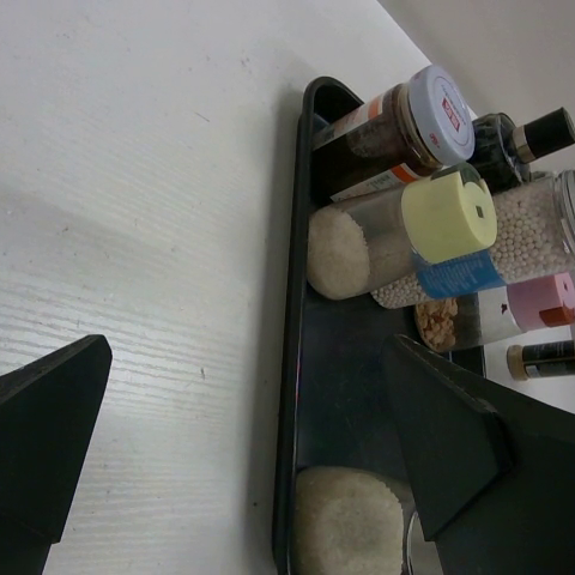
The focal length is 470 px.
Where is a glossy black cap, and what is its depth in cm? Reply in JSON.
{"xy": [550, 132], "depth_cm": 29.2}
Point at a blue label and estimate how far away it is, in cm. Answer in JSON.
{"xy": [467, 274], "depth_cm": 30.1}
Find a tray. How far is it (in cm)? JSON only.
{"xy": [337, 418], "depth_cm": 29.6}
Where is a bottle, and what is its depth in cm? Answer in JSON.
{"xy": [508, 146], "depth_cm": 30.3}
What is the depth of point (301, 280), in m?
0.270
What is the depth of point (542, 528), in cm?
6.5
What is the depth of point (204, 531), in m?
0.217
